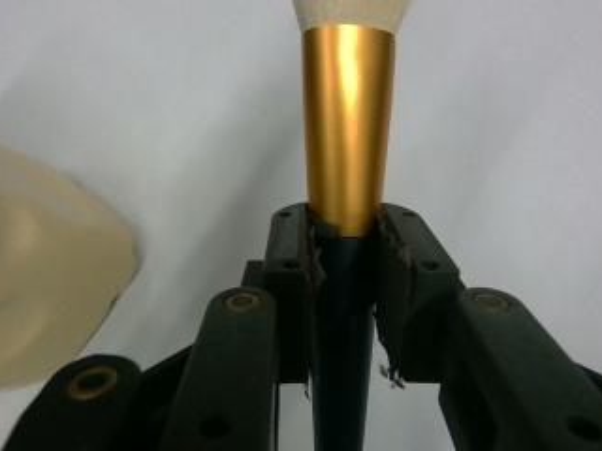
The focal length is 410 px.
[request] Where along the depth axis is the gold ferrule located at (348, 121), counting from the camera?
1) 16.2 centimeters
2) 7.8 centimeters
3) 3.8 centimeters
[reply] 2
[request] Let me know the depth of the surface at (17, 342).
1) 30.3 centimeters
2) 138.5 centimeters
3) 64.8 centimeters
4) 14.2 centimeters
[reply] 4
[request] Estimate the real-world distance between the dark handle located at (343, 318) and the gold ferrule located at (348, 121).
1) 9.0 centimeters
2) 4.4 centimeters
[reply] 2
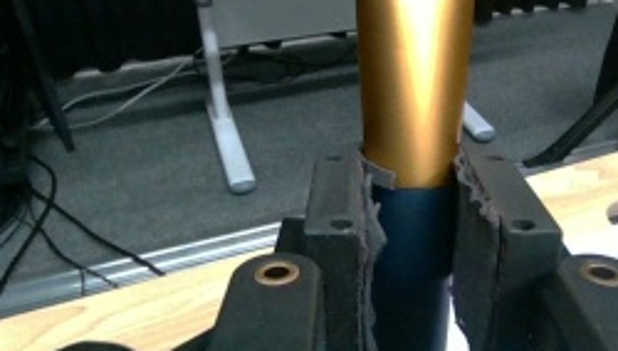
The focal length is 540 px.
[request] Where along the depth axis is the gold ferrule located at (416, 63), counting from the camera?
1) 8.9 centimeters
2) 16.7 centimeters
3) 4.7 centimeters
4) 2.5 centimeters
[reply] 1
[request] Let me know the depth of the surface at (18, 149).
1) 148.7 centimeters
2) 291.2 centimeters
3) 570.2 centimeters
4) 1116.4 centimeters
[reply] 1
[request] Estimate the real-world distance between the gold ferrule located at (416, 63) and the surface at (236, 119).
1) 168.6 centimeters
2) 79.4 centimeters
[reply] 1
